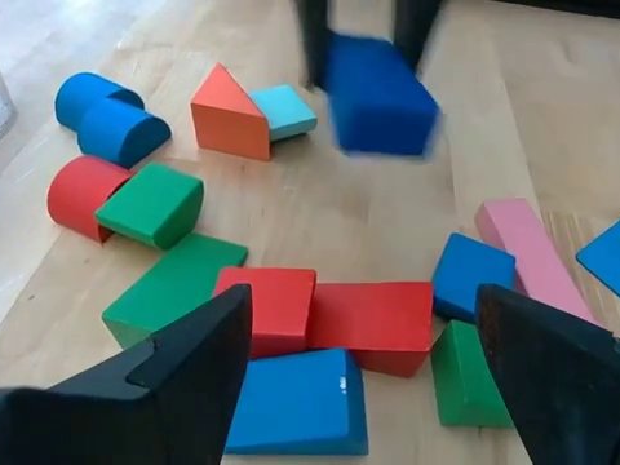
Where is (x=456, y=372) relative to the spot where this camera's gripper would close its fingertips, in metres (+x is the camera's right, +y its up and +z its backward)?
(0.037, -0.028, -0.033)

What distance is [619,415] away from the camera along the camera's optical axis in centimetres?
5.8

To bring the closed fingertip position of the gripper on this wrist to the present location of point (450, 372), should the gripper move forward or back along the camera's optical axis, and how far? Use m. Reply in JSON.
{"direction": "forward", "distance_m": 0.037}

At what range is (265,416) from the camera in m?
0.13

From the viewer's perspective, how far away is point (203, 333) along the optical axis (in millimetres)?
78

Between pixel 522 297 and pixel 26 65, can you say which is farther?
pixel 26 65

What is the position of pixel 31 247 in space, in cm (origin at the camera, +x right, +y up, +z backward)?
(-12.3, -0.7, -18.8)

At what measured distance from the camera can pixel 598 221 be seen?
0.729 ft

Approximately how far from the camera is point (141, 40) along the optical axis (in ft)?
1.01

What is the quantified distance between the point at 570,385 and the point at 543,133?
247 millimetres

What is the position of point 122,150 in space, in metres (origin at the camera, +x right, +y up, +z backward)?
(-0.094, 0.041, -0.213)

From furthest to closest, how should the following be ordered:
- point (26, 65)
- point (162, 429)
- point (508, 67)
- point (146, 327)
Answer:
point (508, 67)
point (26, 65)
point (146, 327)
point (162, 429)

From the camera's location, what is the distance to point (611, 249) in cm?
20.1

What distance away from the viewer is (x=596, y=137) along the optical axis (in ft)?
0.89

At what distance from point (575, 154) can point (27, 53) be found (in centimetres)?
36.6

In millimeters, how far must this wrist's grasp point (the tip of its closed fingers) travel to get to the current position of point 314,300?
60

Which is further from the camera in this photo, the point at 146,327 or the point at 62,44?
the point at 62,44

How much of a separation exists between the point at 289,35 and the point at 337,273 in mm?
222

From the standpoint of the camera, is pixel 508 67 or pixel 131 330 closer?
pixel 131 330

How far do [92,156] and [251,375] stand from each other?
0.13 metres

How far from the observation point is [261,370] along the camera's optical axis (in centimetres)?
14.3

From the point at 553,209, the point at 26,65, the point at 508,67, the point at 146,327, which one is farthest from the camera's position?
the point at 508,67

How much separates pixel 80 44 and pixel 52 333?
0.23 metres

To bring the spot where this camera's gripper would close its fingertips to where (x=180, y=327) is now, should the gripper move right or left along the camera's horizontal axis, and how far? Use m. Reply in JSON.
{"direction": "left", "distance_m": 0.038}

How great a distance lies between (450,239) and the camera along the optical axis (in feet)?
0.60

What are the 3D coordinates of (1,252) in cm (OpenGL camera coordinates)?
(-13.4, -0.9, -18.5)

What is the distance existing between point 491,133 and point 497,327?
8.21 inches
